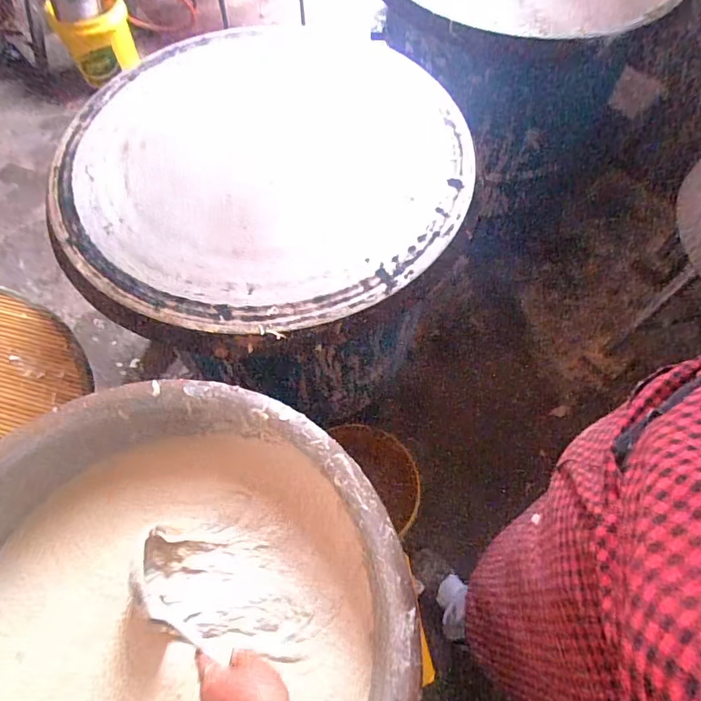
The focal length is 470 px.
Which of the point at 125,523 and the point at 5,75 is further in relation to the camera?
the point at 5,75

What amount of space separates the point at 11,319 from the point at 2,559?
0.420 m

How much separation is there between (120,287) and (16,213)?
4.791ft

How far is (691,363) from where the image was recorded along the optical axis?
34.2 cm

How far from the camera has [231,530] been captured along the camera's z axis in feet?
1.921

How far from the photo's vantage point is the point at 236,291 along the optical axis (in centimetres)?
60.8

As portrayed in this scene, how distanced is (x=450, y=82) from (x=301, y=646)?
1074 millimetres

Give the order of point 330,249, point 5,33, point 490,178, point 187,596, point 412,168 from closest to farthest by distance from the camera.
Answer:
point 187,596
point 330,249
point 412,168
point 490,178
point 5,33

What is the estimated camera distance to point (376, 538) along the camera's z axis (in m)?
0.507

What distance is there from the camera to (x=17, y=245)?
5.135ft

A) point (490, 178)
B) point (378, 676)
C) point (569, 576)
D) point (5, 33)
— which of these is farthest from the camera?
point (5, 33)

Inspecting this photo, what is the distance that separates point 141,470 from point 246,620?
0.723ft

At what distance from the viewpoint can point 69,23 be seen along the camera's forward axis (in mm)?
1781

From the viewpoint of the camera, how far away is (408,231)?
65.4 cm

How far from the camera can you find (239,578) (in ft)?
1.837

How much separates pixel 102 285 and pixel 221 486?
11.97 inches

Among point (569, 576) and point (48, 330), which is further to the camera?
point (48, 330)

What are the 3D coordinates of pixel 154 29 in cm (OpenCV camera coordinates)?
(-88.7, -145.1, 213.2)

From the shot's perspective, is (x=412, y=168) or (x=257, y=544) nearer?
(x=257, y=544)

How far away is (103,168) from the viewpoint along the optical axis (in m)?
0.699

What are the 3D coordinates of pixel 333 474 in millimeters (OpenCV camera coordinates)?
(-20, 143, 542)

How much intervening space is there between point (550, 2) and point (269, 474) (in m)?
1.123

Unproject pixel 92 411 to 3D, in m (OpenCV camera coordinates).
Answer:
(-0.310, 0.074, 0.567)
